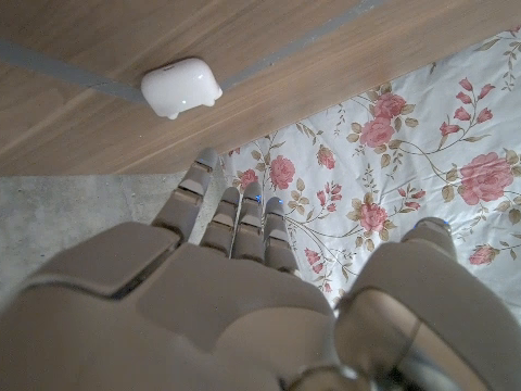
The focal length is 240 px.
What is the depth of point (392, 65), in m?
0.354
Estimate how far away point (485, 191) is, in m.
0.426
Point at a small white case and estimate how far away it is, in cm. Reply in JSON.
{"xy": [179, 87], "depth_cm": 19.4}
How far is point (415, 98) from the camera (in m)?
0.438
